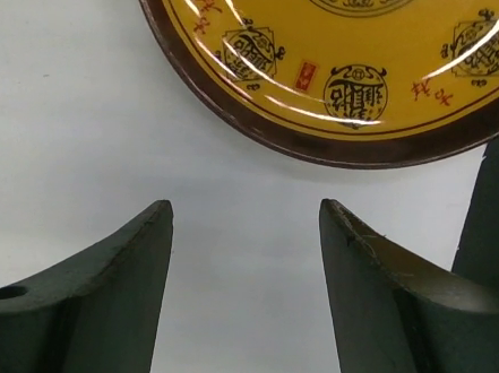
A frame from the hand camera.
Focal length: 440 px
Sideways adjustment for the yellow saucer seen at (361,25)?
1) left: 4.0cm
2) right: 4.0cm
2
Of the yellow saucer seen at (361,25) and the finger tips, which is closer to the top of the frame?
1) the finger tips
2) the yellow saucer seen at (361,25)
2
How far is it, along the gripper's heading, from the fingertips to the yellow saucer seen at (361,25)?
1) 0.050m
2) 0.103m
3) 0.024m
1
